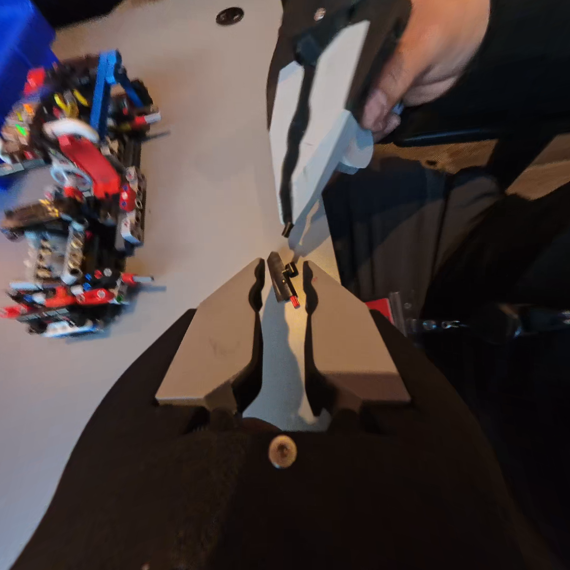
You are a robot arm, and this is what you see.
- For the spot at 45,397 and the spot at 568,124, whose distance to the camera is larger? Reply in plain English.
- The spot at 568,124 is the more distant one.
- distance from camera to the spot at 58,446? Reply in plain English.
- The depth is 171 millimeters.
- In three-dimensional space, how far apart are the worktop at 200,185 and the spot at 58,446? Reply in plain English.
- It's about 229 millimeters.
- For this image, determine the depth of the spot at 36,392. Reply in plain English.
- 184 millimeters from the camera.
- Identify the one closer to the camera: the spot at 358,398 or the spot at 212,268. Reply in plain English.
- The spot at 358,398, by the look of it.
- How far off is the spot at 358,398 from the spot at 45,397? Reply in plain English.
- I'd say 241 millimeters.
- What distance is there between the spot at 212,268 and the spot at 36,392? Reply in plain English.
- Approximately 165 millimeters.
